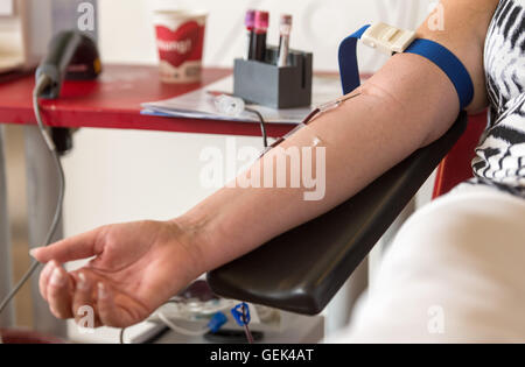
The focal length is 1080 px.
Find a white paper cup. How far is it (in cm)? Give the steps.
Position in the image: (180, 44)
Opposite edges: (179, 11), (181, 82)
Size in the image = sqrt((181 - 179)^2 + (82 - 11)^2) = 71 px
True size ≈ 9.5 cm
Depth = focal length * true size / size in the image = 1080 * 9.5 / 71 = 144.5 cm
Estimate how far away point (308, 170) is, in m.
1.014
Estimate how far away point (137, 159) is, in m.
1.749
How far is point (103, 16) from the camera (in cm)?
170.0
